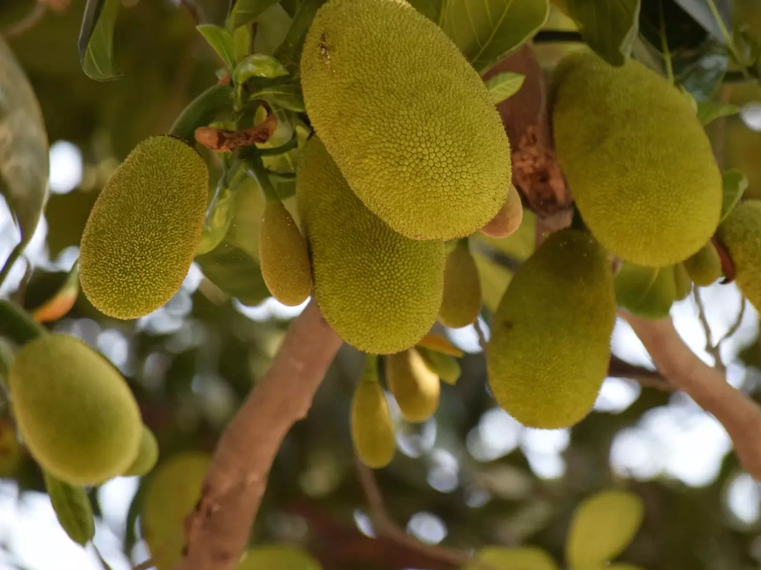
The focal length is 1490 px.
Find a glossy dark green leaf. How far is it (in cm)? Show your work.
Pixel: (72, 509)
Endpoints: (45, 471), (89, 540)
Apparent span = sqrt((89 - 45)^2 + (540 - 471)^2) = 82 px
Actual span ≈ 9.0 cm
Distance from the camera = focal length * actual span / apparent span = 1490 * 9.0 / 82 = 163.5 cm
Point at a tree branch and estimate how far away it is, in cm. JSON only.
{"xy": [254, 446], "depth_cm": 172.8}
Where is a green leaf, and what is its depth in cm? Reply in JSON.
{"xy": [609, 15], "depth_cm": 147.2}
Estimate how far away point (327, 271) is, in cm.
127.2
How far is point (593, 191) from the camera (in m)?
1.39
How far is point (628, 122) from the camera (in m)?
1.40
